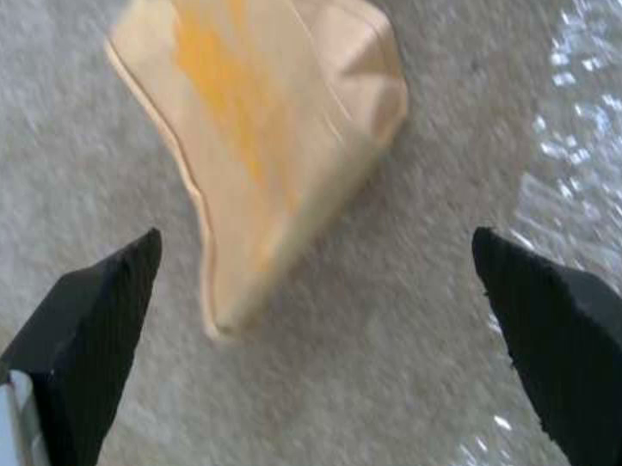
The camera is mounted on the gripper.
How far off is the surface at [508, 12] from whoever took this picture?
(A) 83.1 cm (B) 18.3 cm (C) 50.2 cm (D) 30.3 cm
(B)
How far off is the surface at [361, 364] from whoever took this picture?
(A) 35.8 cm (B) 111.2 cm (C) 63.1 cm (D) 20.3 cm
(D)
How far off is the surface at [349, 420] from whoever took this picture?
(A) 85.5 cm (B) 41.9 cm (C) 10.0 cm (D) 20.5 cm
(D)
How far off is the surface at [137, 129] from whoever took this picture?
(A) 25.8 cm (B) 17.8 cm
(A)
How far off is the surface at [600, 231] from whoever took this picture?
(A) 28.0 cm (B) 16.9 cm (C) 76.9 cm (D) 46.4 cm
(B)
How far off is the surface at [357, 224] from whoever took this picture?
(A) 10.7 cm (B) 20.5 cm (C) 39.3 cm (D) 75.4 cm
(B)
